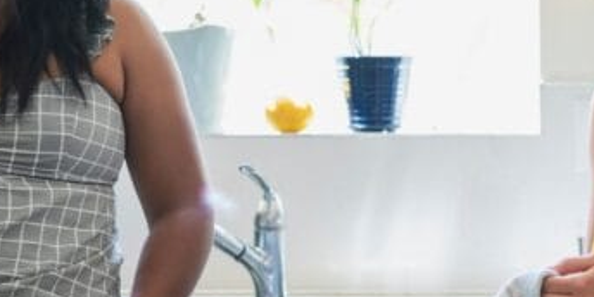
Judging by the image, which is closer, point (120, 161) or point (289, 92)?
point (120, 161)

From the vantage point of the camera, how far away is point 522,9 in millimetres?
2825

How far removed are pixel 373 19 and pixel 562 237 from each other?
53 cm

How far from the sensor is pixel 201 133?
104 inches

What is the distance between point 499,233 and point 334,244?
29 centimetres

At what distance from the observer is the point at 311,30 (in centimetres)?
286

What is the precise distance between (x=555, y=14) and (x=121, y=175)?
32.0 inches

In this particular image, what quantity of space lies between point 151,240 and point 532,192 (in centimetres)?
96

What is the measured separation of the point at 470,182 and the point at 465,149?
2.3 inches

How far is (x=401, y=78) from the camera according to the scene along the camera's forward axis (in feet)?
8.68

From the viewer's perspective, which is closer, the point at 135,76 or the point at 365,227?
the point at 135,76

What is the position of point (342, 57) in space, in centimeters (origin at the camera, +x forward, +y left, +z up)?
(264, -8, 16)

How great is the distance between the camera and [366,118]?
2.64 m

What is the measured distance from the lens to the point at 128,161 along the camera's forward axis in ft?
6.25

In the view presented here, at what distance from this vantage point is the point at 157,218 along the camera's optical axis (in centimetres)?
188

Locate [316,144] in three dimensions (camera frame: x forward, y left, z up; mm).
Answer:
(2611, -35, 8)

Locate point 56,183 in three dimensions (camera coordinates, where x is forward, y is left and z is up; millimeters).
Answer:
(1761, 283, -41)

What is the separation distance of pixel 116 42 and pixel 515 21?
3.92 feet

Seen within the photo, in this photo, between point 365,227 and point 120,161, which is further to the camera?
point 365,227

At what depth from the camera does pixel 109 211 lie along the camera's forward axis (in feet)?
5.95

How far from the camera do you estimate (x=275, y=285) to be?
244cm
